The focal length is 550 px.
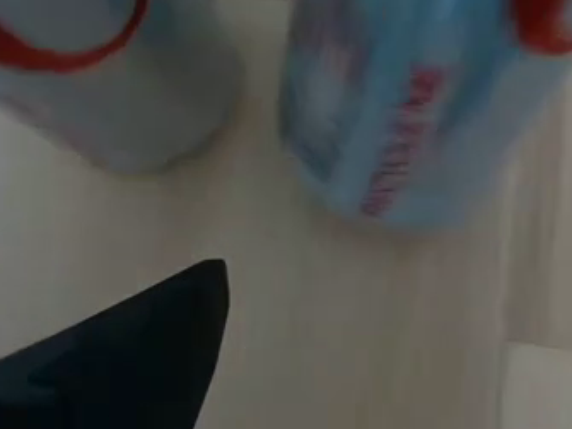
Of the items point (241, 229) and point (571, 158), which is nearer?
point (241, 229)

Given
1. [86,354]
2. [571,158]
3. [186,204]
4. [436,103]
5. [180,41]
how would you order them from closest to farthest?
[86,354]
[436,103]
[180,41]
[186,204]
[571,158]

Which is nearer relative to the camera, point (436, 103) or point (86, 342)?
point (86, 342)

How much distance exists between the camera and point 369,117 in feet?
0.38

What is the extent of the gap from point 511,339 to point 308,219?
18.4cm

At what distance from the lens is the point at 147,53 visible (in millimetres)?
129

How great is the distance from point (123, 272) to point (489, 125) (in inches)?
4.79

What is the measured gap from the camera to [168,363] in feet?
0.28

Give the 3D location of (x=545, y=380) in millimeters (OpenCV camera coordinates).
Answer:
(145, 93, 292)

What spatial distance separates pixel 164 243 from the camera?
0.18 m

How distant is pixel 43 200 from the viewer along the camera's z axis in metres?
0.19

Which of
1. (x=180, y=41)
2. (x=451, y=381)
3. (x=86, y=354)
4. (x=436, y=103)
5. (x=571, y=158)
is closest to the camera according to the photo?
(x=86, y=354)

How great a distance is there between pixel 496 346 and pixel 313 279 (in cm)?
17.5

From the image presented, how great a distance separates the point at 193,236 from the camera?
0.18 metres

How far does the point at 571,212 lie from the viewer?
1.016 ft

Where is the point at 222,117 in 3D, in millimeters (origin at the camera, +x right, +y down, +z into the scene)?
(-19, -31, 182)

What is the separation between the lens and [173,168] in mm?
187

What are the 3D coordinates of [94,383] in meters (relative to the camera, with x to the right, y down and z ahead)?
(-0.022, 0.019, 0.069)

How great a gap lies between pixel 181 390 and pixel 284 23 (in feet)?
0.46

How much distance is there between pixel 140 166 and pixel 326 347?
8.0cm

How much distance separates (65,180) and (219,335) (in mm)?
108

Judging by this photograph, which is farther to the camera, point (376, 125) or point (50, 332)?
point (50, 332)

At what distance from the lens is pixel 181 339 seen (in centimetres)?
8.8
